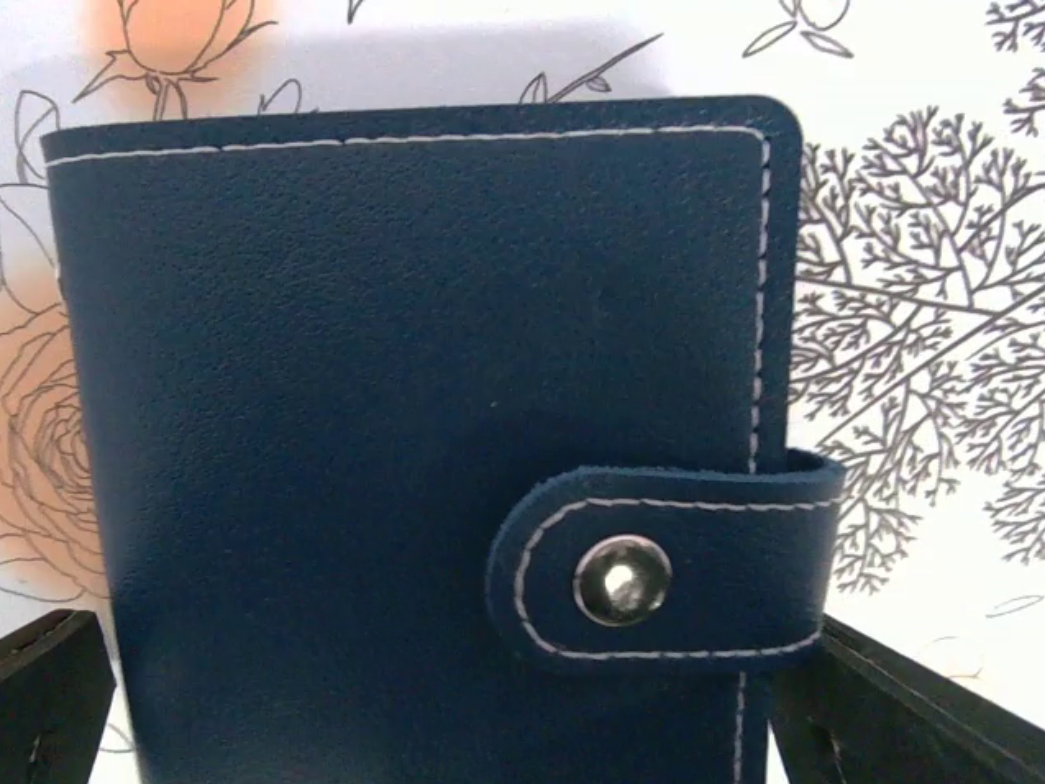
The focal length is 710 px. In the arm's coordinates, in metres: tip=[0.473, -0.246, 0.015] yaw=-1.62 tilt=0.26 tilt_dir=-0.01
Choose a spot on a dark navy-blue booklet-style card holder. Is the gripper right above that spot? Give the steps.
Dark navy-blue booklet-style card holder: at (466, 517)
Where the gripper would land: (438, 648)
Gap right in the image ≈ 0.004 m
Gap up in the image ≈ 0.025 m
Image right, in the arm's axes = (cos(yaw), sin(yaw)) = (cos(-1.62), sin(-1.62)) = (-0.049, -0.999)
Image up, in the arm's axes = (-sin(yaw), cos(yaw)) = (0.999, -0.049)
Move = gap right × image right + gap up × image up = 0.004 × (-0.049, -0.999) + 0.025 × (0.999, -0.049) = (0.025, -0.005) m
New position = tip + move = (0.473, -0.246) + (0.025, -0.005) = (0.498, -0.251) m
Length of the move = √(0.025² + (-0.005)²) = 0.025 m
Lined up (within 0.02 m)? 0.025 ≥ 0.02, so no
